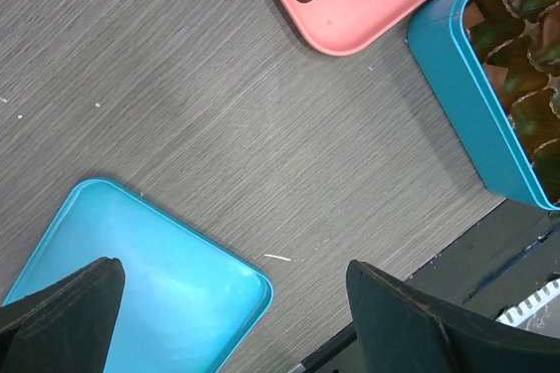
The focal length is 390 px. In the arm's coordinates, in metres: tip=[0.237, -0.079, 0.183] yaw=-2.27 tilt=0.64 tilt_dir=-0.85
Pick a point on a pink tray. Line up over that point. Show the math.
Pink tray: at (342, 21)
Going straight down, the gripper lands at: (212, 188)
Error right in the picture ≈ 0.098 m
Error up in the picture ≈ 0.126 m
Picture right, in the arm's axes = (cos(yaw), sin(yaw)) = (cos(-2.27), sin(-2.27)) = (-0.644, -0.765)
Picture up, in the arm's axes = (-sin(yaw), cos(yaw)) = (0.765, -0.644)
Move = error right × picture right + error up × picture up = 0.098 × (-0.644, -0.765) + 0.126 × (0.765, -0.644) = (0.033, -0.156) m
New position = tip + move = (0.237, -0.079) + (0.033, -0.156) = (0.270, -0.235) m
Distance to move = √(0.033² + (-0.156)²) = 0.159 m
Lined up before the move (within 0.02 m)? 0.159 ≥ 0.02, so no
